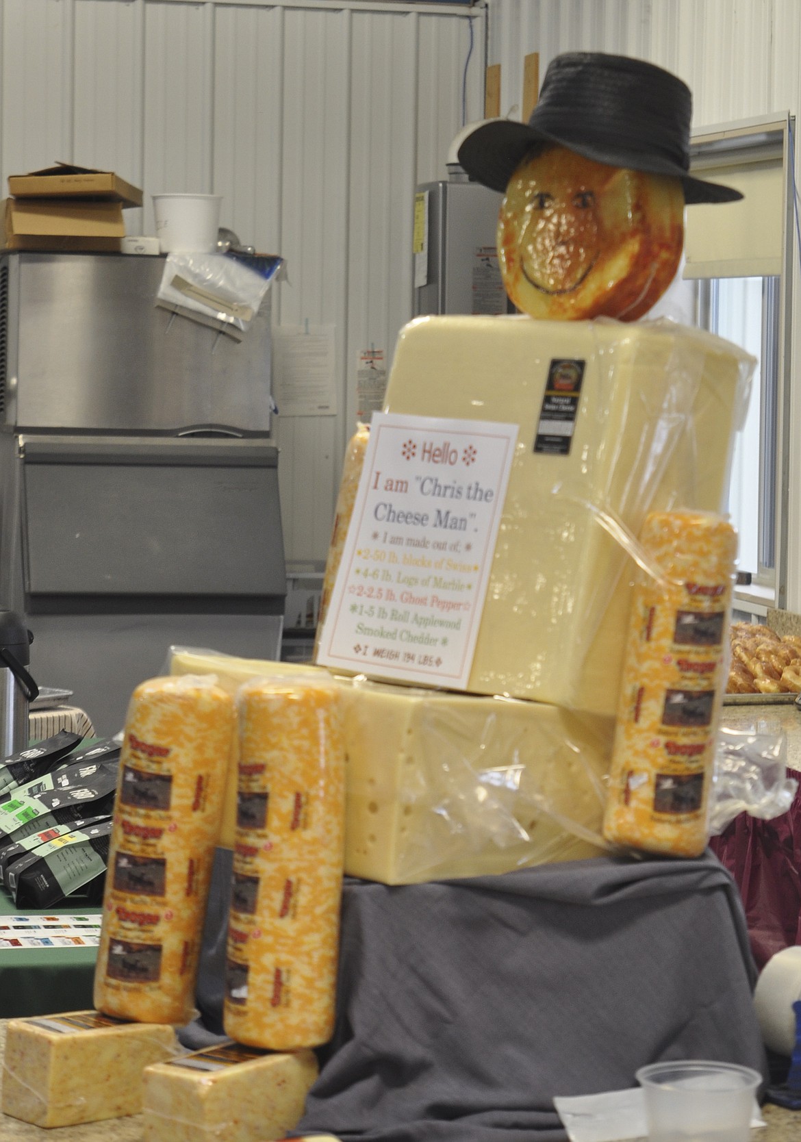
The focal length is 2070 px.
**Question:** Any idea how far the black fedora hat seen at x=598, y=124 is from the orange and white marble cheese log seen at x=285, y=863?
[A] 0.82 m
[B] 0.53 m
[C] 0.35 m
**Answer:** [A]

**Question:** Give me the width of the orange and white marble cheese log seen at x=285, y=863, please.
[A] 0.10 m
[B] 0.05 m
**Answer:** [A]

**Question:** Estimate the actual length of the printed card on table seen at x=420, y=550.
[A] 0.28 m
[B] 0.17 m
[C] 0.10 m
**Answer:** [A]

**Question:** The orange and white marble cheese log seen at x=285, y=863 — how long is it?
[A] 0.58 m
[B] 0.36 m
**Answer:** [B]

